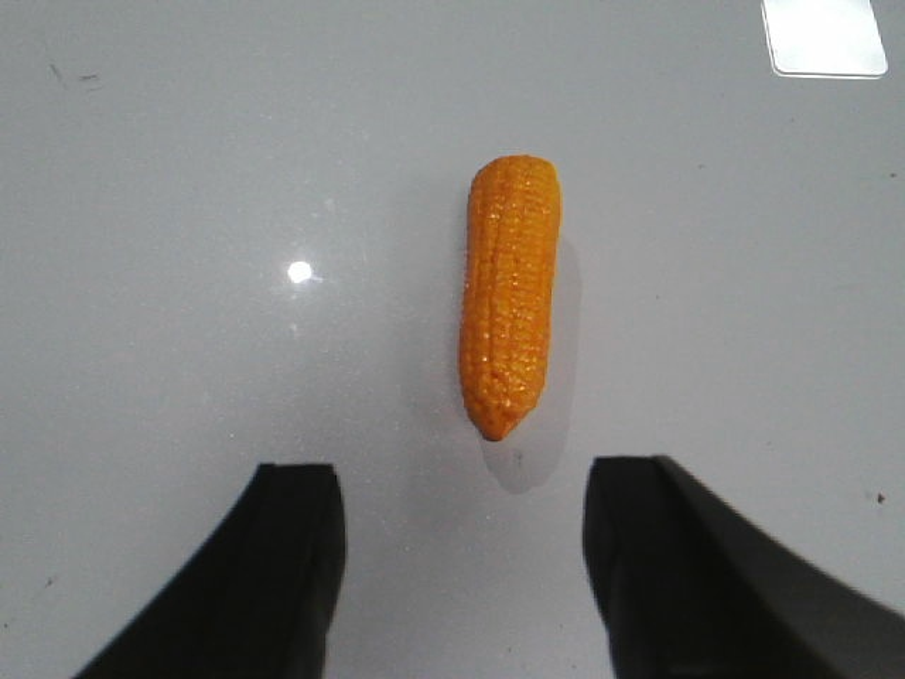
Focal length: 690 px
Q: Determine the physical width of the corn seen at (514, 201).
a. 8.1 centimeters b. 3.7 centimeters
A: b.
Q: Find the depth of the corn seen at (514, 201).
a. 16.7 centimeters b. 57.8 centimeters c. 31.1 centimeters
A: c.
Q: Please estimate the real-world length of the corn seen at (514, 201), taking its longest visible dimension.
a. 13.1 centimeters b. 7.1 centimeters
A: a.
